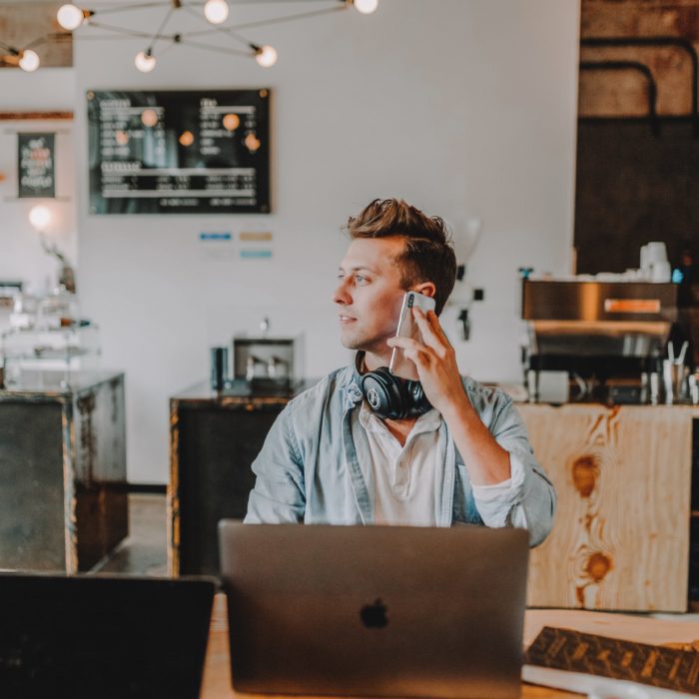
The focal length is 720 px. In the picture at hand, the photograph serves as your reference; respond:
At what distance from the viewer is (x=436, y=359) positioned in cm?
136

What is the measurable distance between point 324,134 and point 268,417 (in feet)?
6.58

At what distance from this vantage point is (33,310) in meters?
3.52

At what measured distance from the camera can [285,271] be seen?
4.38m

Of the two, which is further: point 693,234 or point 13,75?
point 13,75

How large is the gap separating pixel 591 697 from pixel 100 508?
2.83 meters

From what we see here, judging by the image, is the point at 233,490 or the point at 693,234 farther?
the point at 693,234

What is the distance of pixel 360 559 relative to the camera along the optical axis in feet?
2.71

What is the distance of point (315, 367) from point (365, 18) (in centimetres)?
205

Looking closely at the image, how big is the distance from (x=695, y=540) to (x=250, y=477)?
1864 millimetres

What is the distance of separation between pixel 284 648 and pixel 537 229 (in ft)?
12.1

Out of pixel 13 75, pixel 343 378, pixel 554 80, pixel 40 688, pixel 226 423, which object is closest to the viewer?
pixel 40 688

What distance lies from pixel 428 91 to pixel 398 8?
495 millimetres

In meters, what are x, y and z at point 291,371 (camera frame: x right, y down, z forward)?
(-0.26, 0.10, 3.19)

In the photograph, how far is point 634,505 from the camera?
2.83 meters

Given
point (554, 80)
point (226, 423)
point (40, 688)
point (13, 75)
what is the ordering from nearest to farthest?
point (40, 688)
point (226, 423)
point (554, 80)
point (13, 75)

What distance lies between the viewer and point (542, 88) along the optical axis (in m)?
4.12

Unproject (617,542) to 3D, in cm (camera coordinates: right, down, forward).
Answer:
(105, 76, 285)

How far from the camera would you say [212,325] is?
4383 millimetres

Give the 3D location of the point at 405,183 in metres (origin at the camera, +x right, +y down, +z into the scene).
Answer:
(0.33, -0.98, 4.26)

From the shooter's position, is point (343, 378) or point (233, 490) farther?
point (233, 490)

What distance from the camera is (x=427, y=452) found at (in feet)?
4.93

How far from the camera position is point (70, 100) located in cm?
576
